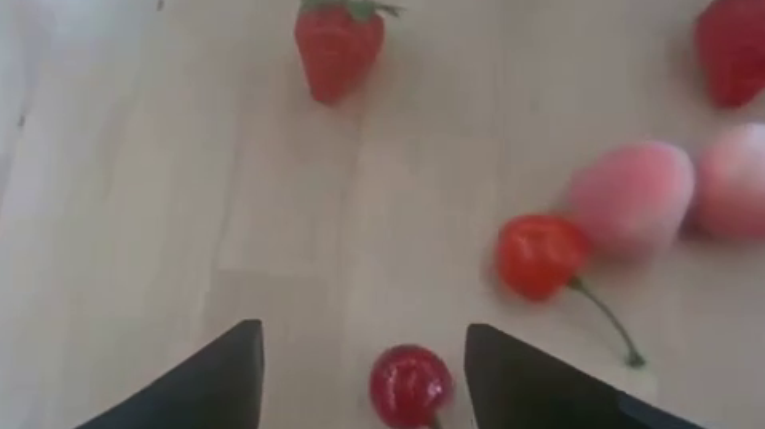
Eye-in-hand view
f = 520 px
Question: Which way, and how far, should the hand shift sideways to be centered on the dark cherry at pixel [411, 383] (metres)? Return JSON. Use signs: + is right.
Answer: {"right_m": 0.015}

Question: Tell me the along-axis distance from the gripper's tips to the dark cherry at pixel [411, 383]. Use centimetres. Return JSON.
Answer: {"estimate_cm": 2.9}

